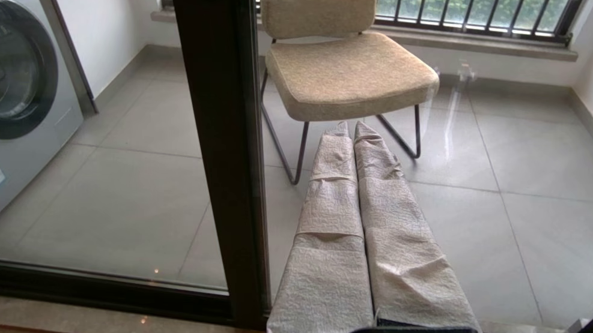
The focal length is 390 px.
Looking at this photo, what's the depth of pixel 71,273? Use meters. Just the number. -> 1.235
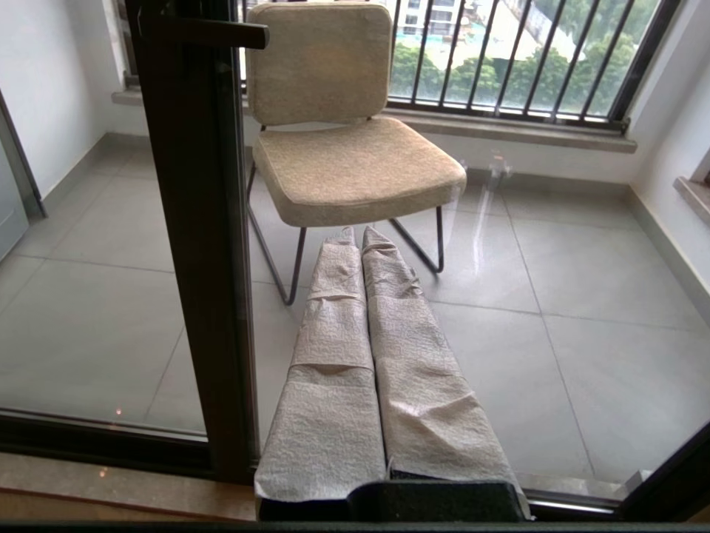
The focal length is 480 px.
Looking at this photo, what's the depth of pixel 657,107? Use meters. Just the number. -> 2.068
